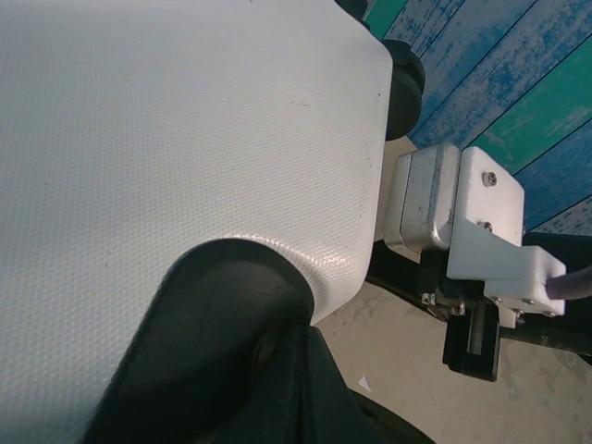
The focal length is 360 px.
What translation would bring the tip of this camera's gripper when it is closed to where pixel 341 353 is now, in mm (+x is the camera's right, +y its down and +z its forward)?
(39, 84, 227)

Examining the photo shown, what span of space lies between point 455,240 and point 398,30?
1.990ft

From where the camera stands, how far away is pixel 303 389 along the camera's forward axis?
0.214ft

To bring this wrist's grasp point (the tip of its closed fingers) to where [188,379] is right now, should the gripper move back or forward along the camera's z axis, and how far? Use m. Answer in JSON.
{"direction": "back", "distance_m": 0.019}

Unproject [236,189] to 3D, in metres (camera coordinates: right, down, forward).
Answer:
(-0.016, -0.009, 0.095)

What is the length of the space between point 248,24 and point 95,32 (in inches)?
2.19

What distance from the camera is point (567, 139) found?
485mm

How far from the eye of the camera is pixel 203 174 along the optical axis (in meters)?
0.093

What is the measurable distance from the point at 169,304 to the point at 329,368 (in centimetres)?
3.6

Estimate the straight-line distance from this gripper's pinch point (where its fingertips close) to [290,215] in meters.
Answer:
0.036

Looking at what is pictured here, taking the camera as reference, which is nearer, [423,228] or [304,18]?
[423,228]

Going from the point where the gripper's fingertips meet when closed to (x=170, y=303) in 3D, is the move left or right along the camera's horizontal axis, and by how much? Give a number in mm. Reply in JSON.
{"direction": "left", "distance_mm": 28}

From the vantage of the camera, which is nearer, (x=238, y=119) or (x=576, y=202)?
(x=238, y=119)

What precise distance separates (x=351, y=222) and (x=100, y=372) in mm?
75

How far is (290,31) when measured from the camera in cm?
14.6

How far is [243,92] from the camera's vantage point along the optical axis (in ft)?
0.377

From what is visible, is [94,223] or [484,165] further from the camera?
[484,165]

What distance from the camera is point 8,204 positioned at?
0.070 m

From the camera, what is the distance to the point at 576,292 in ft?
0.324

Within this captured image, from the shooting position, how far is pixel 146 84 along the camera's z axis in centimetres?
9.8

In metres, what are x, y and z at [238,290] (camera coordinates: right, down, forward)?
(-0.014, 0.016, 0.086)

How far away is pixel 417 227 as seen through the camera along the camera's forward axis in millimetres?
126

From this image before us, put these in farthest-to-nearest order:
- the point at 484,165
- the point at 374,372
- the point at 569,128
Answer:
1. the point at 569,128
2. the point at 374,372
3. the point at 484,165

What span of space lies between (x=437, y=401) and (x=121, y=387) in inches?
13.68

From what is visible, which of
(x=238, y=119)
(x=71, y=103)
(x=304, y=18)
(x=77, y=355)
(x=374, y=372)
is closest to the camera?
(x=77, y=355)

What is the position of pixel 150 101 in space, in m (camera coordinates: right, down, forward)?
(-0.039, -0.032, 0.096)

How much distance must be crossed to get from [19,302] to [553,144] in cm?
60.6
